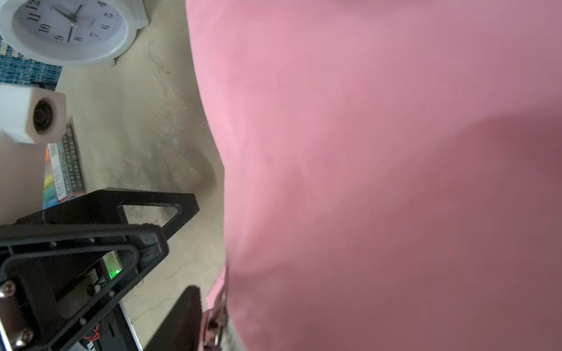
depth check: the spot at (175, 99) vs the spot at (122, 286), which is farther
The spot at (175, 99) sits farther back.

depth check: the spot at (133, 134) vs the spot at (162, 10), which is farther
The spot at (133, 134) sits farther back.

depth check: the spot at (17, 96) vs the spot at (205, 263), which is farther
The spot at (205, 263) sits farther back.

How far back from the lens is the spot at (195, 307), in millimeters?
Roughly 86 millimetres.

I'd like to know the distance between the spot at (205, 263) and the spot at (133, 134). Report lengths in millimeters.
Just about 148 millimetres.

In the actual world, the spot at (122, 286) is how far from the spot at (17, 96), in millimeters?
114 millimetres

